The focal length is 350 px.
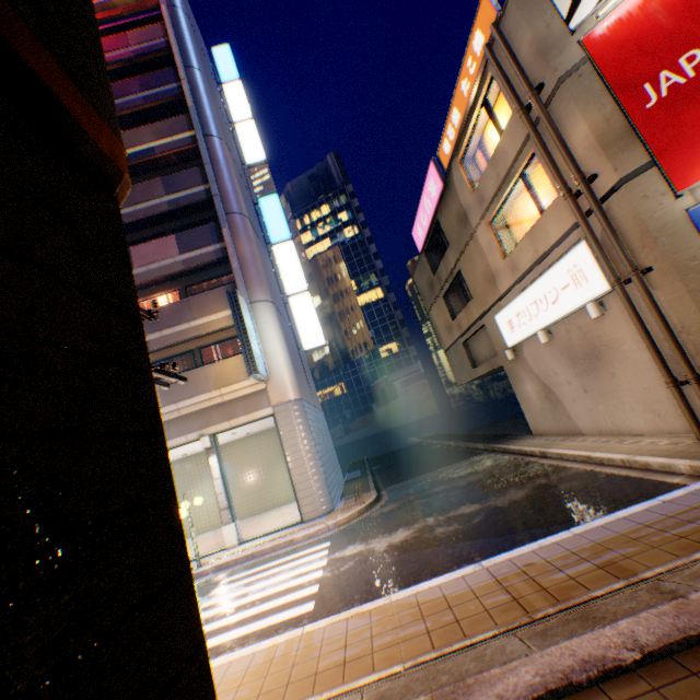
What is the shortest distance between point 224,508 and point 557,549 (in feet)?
38.1

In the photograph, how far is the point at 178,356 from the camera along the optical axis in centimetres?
1588

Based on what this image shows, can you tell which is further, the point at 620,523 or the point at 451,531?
the point at 451,531

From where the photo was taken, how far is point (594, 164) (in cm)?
824

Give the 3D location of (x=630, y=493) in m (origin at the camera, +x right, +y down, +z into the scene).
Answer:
(5.24, 2.68, 6.53)

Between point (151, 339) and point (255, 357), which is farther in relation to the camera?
point (151, 339)

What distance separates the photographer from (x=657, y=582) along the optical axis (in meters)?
3.51

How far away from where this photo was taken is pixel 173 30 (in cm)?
1853

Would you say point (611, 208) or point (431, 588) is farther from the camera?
point (611, 208)

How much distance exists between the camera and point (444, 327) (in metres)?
22.2

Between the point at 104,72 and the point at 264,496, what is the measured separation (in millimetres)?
20574

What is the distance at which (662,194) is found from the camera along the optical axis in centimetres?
731

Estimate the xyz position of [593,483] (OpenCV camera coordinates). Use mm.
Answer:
(5326, 2932, 7660)

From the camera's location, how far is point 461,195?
14.8 m

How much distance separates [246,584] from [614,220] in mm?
12569

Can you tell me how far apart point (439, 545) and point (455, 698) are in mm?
4683

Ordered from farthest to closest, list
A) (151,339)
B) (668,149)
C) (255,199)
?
1. (255,199)
2. (151,339)
3. (668,149)

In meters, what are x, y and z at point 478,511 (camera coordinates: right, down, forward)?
(3.09, 3.88, 8.41)

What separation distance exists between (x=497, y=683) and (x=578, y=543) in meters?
3.02

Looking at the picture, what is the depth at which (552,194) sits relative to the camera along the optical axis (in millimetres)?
10578

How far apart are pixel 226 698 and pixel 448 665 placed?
2801 mm

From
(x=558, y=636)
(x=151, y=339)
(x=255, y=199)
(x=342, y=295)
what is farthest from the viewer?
(x=342, y=295)

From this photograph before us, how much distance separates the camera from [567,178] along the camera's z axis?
915cm
